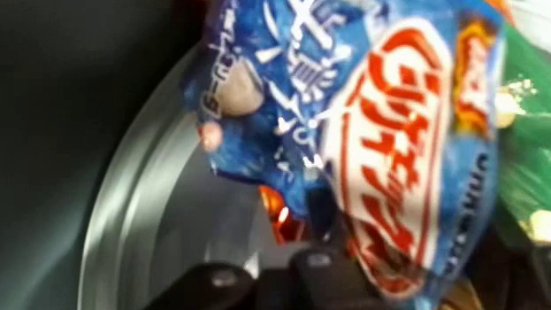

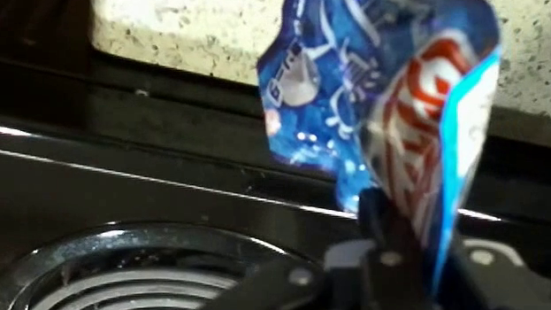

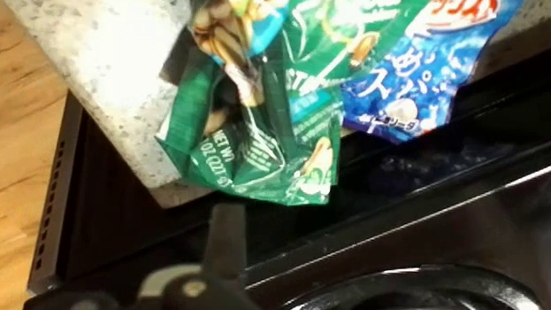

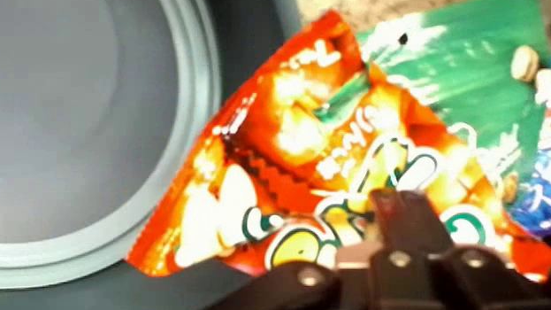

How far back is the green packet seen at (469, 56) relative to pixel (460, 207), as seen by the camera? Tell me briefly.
Just about 0.165 metres.
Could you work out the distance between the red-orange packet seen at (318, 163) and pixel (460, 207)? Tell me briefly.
0.039 metres or so.
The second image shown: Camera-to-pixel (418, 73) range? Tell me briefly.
I'd estimate 0.132 metres.
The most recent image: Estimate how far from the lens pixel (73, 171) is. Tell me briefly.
0.334 metres.
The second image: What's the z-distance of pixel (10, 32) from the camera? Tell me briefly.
About 0.337 metres.
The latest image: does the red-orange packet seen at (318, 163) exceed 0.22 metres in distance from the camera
no
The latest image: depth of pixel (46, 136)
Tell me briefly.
Depth: 0.339 metres.
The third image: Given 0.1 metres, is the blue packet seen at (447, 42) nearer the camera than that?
no
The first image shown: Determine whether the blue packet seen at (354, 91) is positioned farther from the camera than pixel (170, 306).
yes
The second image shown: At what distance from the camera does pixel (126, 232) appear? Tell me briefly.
0.327 metres from the camera.
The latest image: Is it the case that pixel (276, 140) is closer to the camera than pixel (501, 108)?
yes
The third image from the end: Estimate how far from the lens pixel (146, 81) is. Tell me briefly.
About 0.329 metres.
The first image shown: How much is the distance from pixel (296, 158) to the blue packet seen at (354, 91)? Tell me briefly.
Somewhere around 0.022 metres.
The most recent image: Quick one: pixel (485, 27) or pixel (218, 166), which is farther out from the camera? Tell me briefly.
Farther: pixel (485, 27)
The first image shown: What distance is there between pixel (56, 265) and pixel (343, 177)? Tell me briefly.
About 0.102 metres, straight-line.
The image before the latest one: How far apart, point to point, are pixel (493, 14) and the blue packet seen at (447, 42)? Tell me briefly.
Looks like 0.025 metres.
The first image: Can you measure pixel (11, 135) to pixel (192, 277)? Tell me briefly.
Approximately 0.080 metres.
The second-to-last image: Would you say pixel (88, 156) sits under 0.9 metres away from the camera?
yes
